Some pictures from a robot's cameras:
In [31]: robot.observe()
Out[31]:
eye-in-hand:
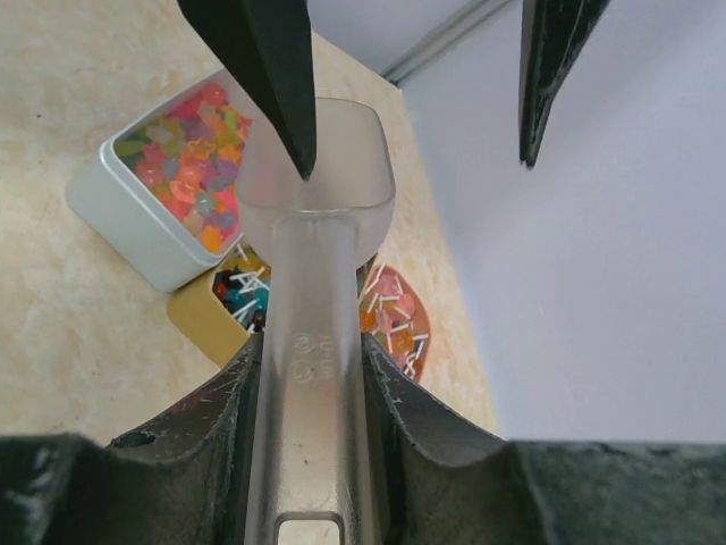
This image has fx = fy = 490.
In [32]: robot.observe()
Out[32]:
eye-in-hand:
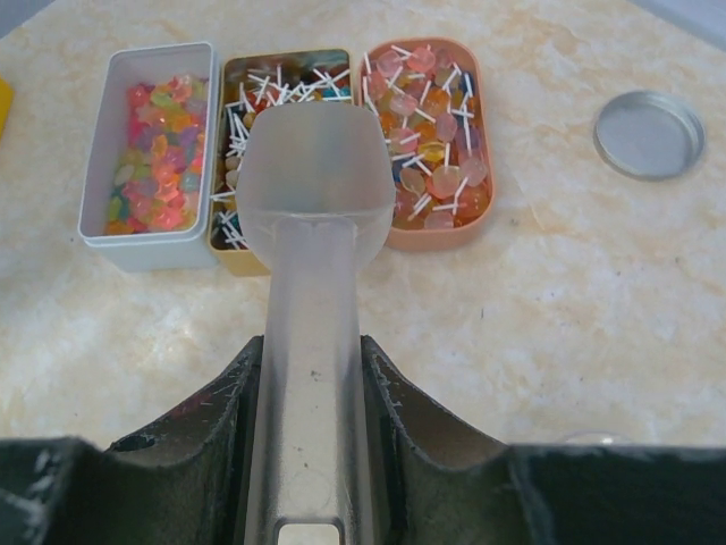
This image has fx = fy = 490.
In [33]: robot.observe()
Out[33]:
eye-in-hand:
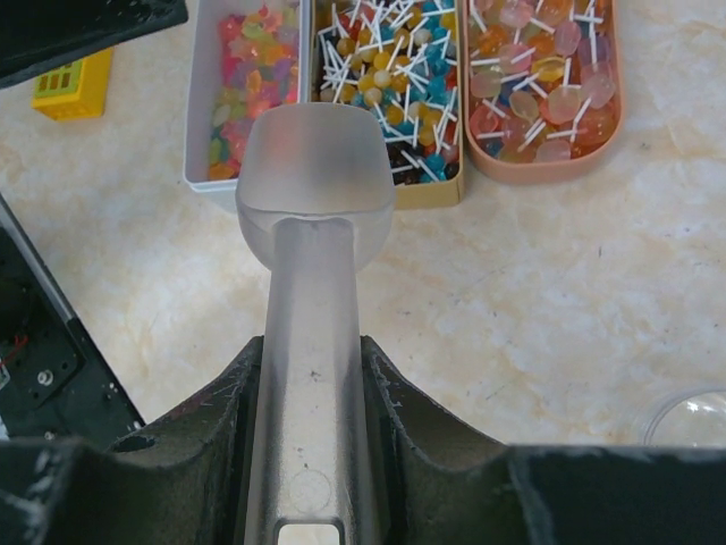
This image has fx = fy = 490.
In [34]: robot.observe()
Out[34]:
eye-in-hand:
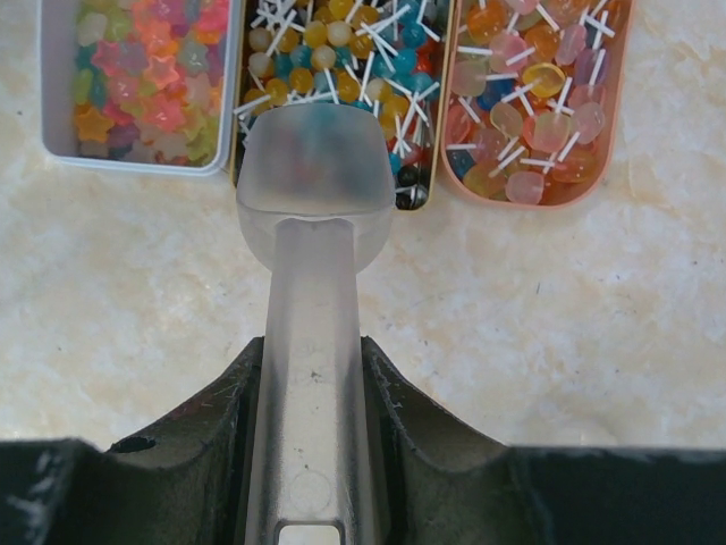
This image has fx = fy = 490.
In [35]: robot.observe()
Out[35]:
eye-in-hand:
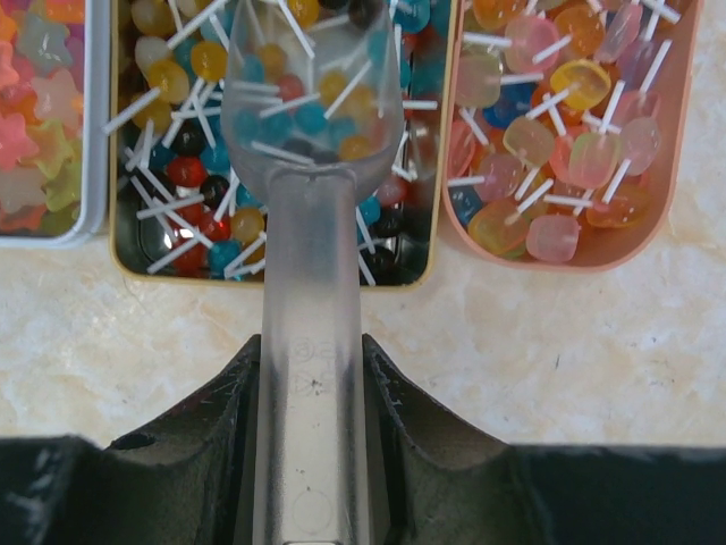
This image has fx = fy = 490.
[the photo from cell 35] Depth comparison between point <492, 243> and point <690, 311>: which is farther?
Point <690, 311>.
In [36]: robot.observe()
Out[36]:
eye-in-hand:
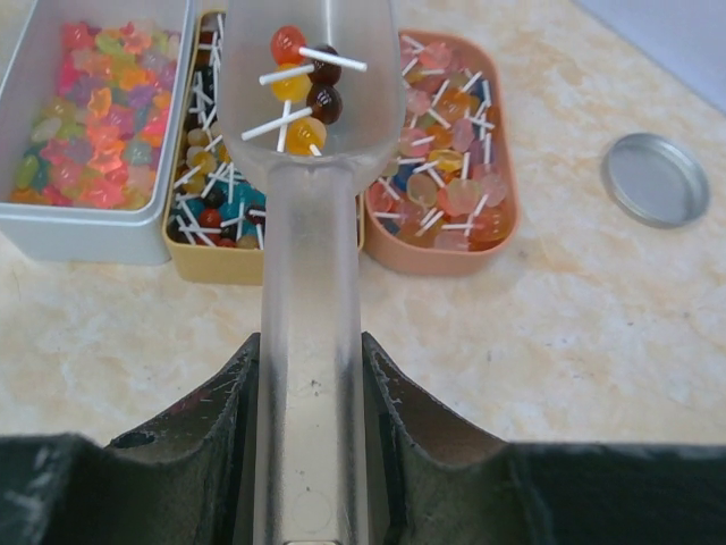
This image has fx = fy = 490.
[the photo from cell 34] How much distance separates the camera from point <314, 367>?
Approximately 11.4 cm.
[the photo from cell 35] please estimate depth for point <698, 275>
Approximately 27.2 cm.
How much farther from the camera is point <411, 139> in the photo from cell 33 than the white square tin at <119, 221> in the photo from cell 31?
8.2 cm.
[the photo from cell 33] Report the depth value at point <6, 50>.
Approximately 15.4 cm.
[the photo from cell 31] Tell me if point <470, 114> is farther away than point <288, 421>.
Yes.
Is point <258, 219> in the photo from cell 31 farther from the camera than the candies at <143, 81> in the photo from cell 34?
No.
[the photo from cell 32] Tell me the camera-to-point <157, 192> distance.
Approximately 41.4 cm.
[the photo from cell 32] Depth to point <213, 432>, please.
Approximately 7.6 cm.
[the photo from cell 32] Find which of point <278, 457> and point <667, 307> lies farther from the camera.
Point <667, 307>.
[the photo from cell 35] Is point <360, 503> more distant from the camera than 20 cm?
No.
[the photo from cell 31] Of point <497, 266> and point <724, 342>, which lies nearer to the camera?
Point <724, 342>.
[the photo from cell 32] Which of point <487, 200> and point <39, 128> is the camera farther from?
Point <39, 128>.
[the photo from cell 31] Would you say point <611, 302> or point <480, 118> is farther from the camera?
Point <480, 118>.
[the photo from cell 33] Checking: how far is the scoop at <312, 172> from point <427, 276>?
Approximately 23.6 cm.
